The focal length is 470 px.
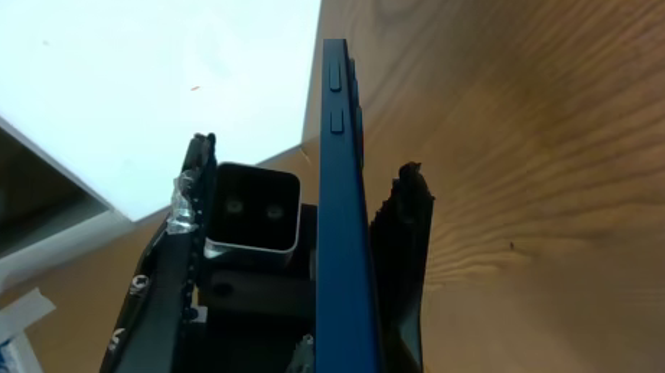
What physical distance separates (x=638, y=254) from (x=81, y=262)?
30.16 inches

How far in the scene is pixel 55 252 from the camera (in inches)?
29.81

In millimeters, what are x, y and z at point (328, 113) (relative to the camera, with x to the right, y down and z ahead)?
(-1, -19, 121)

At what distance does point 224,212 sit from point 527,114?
21.7 centimetres

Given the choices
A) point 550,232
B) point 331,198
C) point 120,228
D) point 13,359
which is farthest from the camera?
point 120,228

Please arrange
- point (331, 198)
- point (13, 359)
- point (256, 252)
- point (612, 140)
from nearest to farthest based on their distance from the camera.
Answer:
point (331, 198) < point (256, 252) < point (612, 140) < point (13, 359)

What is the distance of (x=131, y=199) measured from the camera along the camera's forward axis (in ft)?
2.47

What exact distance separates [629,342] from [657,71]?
0.656ft

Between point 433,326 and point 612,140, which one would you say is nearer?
point 612,140

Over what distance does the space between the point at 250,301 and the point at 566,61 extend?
222 mm

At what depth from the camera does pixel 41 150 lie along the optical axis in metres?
0.53

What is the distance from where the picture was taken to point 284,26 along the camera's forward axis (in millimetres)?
550

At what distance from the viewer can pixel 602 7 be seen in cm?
23.3

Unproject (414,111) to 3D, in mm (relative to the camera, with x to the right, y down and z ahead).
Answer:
(80, -72, 454)

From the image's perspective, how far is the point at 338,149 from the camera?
0.356 feet

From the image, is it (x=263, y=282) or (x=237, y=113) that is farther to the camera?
(x=237, y=113)

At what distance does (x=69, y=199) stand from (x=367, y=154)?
0.52m

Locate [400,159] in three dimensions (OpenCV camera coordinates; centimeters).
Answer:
(7.8, -3.1, 53.6)

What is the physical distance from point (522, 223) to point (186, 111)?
1.421ft

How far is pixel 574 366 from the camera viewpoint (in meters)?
0.40

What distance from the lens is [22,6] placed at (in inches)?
14.17

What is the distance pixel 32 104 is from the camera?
1.506 feet

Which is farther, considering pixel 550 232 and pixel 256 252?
pixel 550 232
